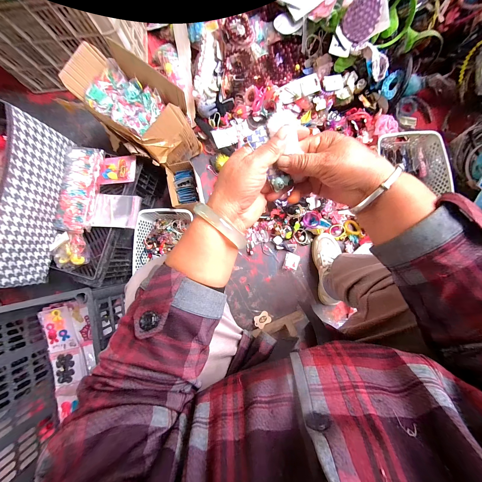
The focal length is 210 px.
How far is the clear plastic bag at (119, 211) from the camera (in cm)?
58.1
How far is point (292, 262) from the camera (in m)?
0.72
